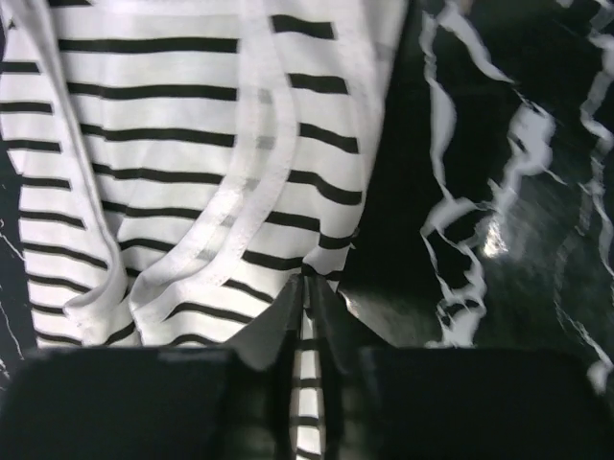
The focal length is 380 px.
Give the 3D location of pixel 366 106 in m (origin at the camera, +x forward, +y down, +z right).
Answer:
(0.129, -0.044, 0.019)

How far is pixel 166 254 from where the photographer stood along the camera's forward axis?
17.5 cm

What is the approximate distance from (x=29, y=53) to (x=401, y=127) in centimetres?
17.2

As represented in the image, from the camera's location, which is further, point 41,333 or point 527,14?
point 41,333

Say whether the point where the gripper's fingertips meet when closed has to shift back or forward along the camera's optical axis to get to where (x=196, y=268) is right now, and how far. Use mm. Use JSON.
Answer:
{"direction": "forward", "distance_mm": 20}

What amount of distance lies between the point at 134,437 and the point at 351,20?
131 millimetres

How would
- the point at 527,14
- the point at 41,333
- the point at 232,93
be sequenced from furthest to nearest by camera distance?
1. the point at 41,333
2. the point at 232,93
3. the point at 527,14

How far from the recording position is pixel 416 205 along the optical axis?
0.450 feet

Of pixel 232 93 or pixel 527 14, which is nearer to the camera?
pixel 527 14

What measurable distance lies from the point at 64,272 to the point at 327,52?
173 mm

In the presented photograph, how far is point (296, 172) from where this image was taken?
14.5 cm

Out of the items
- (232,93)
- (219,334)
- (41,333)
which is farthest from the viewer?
(41,333)

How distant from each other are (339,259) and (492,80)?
0.267 ft

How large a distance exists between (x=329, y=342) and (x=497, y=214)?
0.082 metres

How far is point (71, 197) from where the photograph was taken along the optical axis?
0.183 meters

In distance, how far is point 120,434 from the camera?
30mm

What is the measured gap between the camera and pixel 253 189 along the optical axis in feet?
0.499

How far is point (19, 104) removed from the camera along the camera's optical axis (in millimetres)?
179

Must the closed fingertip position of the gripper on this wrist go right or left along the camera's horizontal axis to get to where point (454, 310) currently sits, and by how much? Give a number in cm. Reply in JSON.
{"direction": "right", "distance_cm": 5.6}

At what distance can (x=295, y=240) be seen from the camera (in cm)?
15.1

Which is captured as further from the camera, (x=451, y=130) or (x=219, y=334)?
(x=219, y=334)

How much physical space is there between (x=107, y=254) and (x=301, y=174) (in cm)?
10.9

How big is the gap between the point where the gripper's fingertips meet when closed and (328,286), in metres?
0.023

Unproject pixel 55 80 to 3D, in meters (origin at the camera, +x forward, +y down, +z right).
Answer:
(0.170, -0.071, -0.117)

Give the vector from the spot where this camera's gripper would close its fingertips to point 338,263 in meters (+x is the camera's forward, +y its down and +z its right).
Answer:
(0.001, -0.008, 0.013)

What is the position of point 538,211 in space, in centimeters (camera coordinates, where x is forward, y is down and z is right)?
(12.4, -0.8, 7.6)

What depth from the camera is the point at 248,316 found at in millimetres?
167
